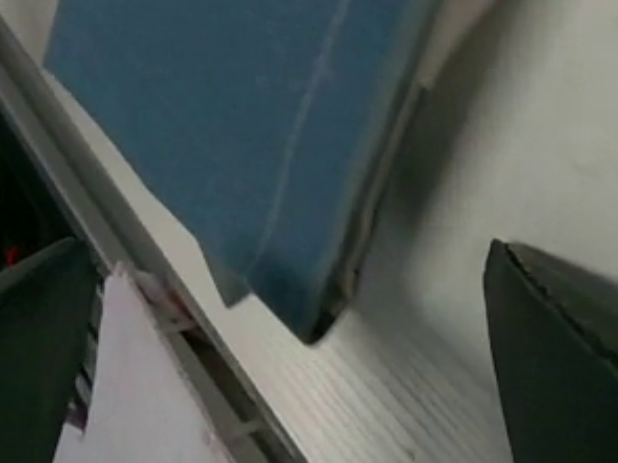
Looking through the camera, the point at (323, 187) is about 6 in away.
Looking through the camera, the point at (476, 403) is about 6 in away.
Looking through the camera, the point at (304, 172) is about 6 in away.
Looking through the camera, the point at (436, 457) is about 7 in away.
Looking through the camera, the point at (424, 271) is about 7 in away.
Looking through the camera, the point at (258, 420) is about 10 in away.
